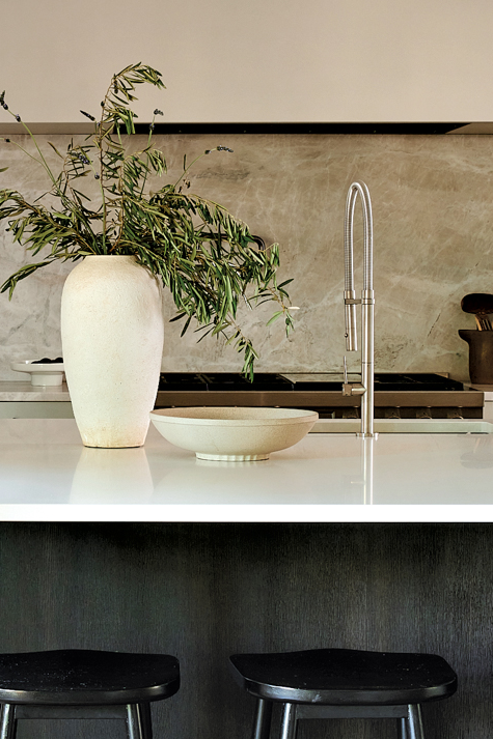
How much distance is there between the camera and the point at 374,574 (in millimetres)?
2437

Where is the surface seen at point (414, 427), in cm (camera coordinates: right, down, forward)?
(48, 16, 371)

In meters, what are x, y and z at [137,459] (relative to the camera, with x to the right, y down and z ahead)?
(-0.21, 0.17, 2.40)

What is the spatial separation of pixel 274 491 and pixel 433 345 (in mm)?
2689

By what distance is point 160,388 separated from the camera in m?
4.16

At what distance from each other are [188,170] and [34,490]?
2756 millimetres

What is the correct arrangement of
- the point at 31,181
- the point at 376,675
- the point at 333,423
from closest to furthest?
1. the point at 376,675
2. the point at 333,423
3. the point at 31,181

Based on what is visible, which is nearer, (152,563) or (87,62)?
(152,563)

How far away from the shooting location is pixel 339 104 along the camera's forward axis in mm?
4105

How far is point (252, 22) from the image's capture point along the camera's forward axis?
405 cm

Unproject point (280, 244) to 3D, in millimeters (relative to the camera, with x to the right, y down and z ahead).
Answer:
(122, -452, 4568)

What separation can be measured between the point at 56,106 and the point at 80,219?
67.0 inches

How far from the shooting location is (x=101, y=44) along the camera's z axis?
403cm

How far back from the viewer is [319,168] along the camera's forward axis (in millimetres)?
4558

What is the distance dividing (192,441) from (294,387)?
1696mm

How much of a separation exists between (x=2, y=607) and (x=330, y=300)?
2427 mm

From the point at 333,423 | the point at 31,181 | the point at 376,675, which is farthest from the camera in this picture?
the point at 31,181

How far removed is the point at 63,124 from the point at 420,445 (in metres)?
2.01

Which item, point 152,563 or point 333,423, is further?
point 333,423

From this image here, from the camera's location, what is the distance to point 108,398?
2.46 meters

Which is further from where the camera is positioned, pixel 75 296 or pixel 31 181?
pixel 31 181

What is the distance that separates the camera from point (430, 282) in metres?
4.62

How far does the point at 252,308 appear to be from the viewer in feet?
14.9
